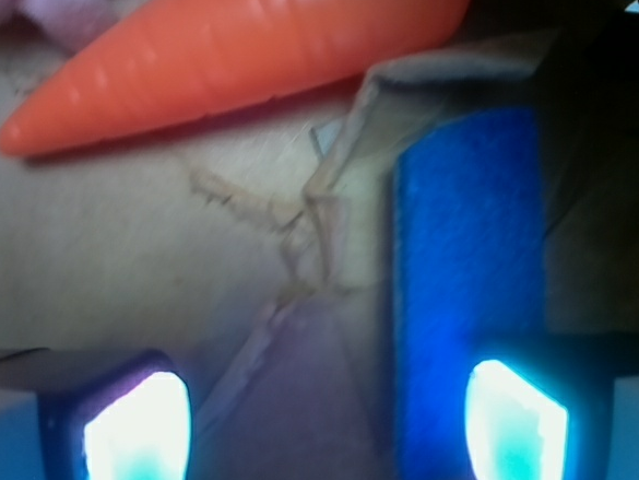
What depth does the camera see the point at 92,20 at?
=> About 0.066m.
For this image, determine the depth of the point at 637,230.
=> About 0.082m.
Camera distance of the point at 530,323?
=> About 0.072m.
